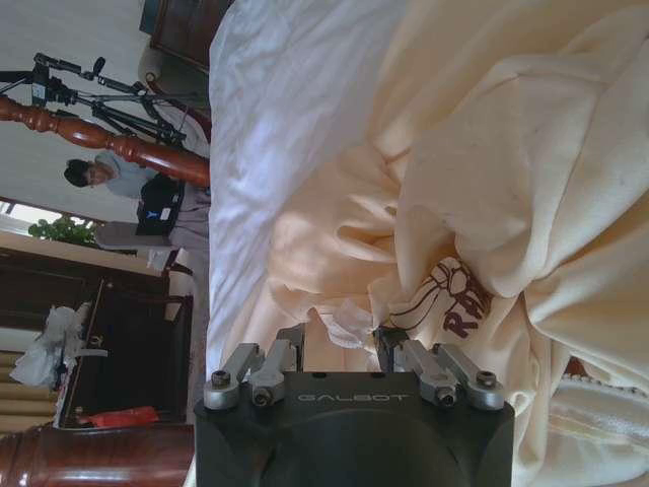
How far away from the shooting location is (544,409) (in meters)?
0.164

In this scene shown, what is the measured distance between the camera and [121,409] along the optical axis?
297.8cm

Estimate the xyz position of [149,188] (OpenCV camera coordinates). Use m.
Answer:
(-1.162, -0.396, 2.702)

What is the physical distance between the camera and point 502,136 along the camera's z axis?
0.509ft

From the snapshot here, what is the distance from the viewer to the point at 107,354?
300.1 centimetres

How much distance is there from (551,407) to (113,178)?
3.370 m

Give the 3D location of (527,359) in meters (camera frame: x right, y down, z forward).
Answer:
(0.084, 0.046, 0.160)

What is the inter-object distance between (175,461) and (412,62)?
0.684 meters

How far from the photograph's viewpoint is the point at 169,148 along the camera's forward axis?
129.5 cm

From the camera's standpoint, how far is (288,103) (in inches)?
21.23

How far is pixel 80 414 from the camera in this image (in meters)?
2.640

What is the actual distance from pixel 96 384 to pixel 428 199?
3.293 metres

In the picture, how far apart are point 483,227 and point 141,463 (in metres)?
0.679

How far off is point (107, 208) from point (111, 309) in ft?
4.595

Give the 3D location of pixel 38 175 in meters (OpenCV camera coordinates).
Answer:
(-2.704, -0.684, 3.778)

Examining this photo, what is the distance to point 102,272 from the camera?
4760 mm

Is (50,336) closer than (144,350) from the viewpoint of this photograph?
Yes

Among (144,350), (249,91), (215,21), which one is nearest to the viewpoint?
(249,91)

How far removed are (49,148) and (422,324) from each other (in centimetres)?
436.5

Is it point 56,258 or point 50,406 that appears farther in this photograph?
point 56,258

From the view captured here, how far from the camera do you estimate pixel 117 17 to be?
2.984 meters

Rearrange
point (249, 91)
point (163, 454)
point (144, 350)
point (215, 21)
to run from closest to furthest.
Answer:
point (163, 454) < point (249, 91) < point (215, 21) < point (144, 350)

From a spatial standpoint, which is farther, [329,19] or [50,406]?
[50,406]
